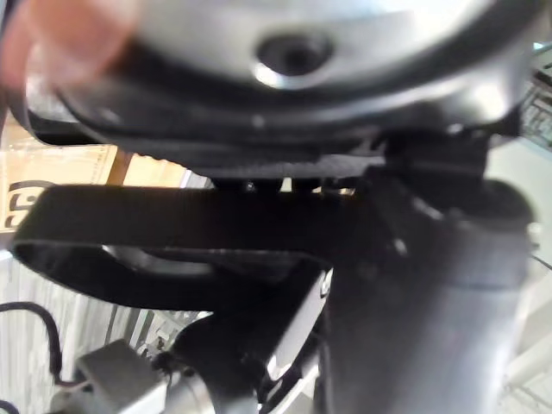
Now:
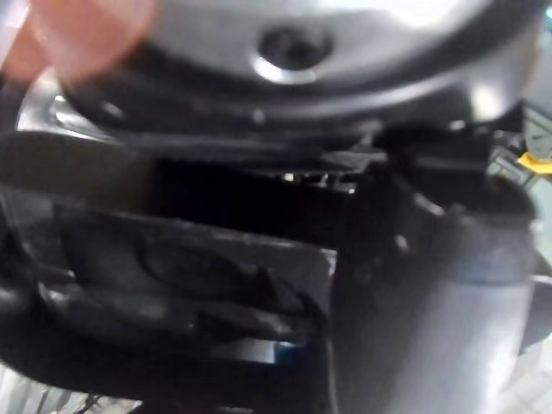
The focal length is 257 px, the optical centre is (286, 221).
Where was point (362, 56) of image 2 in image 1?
moved
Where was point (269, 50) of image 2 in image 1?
moved
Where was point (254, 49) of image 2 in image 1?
moved
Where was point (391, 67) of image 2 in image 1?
moved
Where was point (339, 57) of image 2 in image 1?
moved
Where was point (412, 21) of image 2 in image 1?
moved
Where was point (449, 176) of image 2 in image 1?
on the gripper
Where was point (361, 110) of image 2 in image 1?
moved
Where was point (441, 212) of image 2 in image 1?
on the gripper
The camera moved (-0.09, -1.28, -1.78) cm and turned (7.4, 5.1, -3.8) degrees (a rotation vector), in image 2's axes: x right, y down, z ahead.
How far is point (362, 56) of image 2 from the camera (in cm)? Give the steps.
Same point in image 1: it moved, so can't triangulate
Estimated depth ≈ 4.5 cm
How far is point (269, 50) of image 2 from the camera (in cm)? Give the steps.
Same point in image 1: it moved, so can't triangulate
Estimated depth ≈ 4.6 cm
